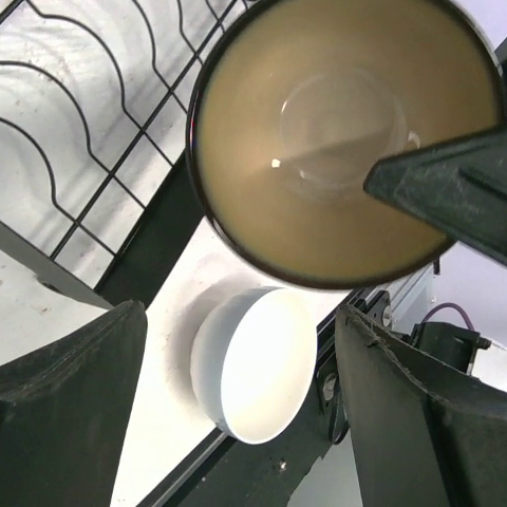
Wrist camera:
Q1. Assuming x increases rightward, does the brown bowl @ (342, 81) have a larger x-coordinate than the image's centre pixel?
A1. yes

Q2. Of right or left, which half of the picture contains the part of the brown bowl @ (342, 81)?
A2. right

Q3. Is the strip of image to the left of the rack @ (54, 92) narrower than the strip to its right?
A3. yes

